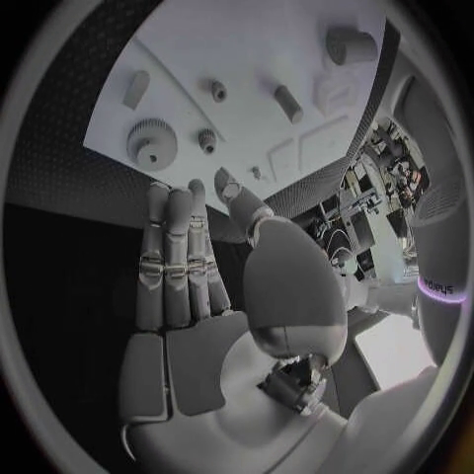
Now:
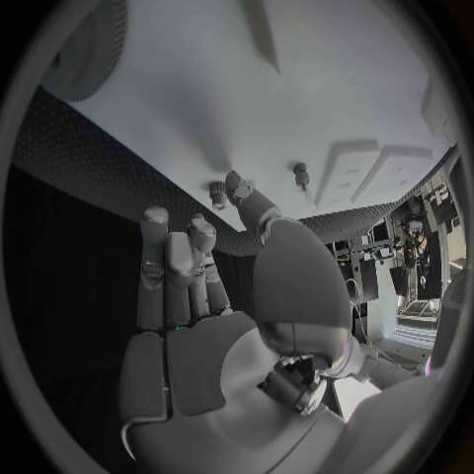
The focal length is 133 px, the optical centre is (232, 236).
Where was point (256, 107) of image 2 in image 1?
[226, 155]
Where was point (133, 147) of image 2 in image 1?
[172, 185]
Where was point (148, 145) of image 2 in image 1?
[180, 182]
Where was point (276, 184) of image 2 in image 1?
[245, 180]
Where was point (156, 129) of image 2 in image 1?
[185, 175]
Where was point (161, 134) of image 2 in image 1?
[187, 176]
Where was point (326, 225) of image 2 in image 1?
[296, 193]
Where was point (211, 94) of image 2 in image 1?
[208, 157]
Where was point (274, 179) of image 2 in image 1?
[243, 178]
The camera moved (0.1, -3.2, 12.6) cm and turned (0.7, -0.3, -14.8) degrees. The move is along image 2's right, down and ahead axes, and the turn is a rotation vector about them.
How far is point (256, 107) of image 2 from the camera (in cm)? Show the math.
Same point in image 1: (226, 155)
Lens distortion: too large to triangulate
Depth: about 6.9 cm
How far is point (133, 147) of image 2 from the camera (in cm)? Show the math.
Same point in image 1: (172, 185)
Lens distortion: too large to triangulate
Depth: about 8.3 cm
